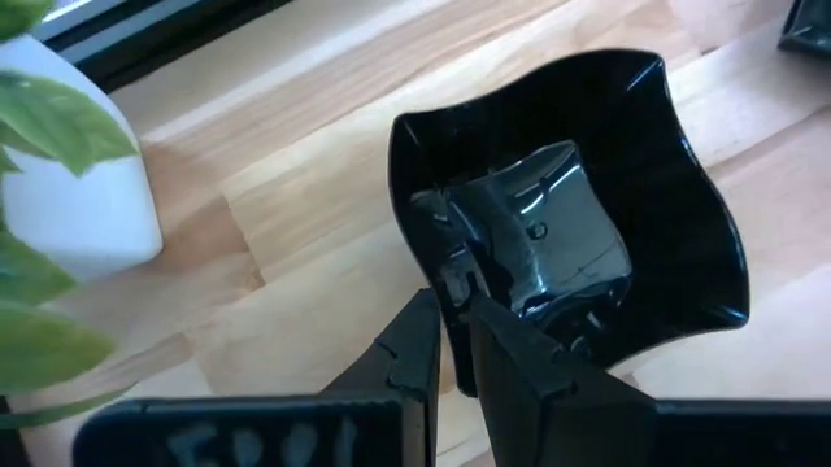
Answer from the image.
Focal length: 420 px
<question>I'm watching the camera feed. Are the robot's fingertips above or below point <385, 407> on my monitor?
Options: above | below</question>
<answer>above</answer>
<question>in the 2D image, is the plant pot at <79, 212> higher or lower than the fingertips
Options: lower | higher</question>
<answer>higher</answer>
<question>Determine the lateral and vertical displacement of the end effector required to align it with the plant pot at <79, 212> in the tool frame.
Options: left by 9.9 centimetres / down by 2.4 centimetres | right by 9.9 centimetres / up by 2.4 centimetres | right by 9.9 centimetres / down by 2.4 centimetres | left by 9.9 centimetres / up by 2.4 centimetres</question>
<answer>left by 9.9 centimetres / up by 2.4 centimetres</answer>
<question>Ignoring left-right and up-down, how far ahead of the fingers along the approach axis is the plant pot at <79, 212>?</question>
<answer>0.8 centimetres</answer>
